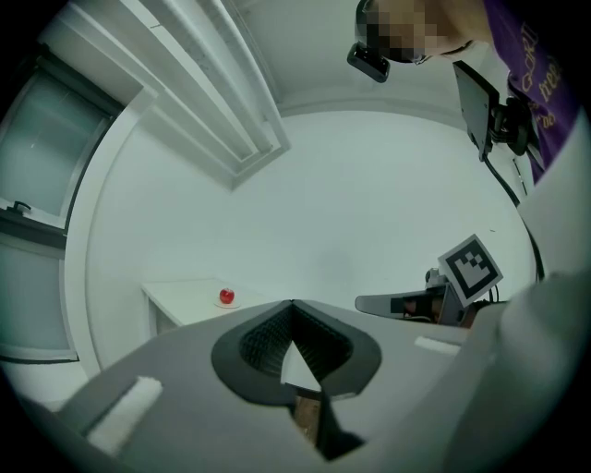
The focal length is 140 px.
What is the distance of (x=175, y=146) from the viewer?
2.092 ft

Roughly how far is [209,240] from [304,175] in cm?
92.0

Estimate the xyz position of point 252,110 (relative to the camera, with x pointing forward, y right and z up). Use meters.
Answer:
(0.892, -0.345, 1.022)

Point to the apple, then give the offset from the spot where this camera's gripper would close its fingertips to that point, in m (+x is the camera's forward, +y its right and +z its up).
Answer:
(226,297), offset (0.550, -0.367, -0.276)

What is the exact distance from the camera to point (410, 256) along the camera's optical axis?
2.422 feet

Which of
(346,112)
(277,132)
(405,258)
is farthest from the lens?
(346,112)

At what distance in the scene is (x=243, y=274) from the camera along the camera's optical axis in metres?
1.03

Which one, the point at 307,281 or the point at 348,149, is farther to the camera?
the point at 348,149

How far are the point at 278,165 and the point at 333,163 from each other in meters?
0.48

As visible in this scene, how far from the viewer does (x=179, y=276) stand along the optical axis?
2.500 feet

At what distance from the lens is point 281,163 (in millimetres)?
1165

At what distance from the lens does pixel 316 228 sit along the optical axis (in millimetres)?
952

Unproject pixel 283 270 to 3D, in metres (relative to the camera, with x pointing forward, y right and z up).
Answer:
(0.951, -0.081, -0.247)

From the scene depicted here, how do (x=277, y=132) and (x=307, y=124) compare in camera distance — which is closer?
(x=277, y=132)

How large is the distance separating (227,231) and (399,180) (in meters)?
1.45

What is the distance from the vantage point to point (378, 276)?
77.4 cm

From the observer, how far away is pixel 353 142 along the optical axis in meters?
1.02

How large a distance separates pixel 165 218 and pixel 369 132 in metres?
1.71
